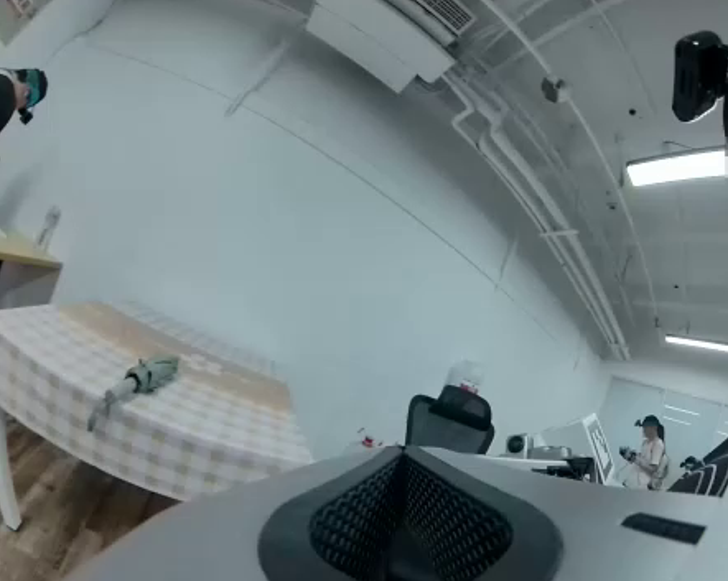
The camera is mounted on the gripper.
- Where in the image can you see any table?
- (190, 428)
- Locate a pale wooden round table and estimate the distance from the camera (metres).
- no pale wooden round table visible
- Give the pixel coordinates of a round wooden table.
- no round wooden table visible
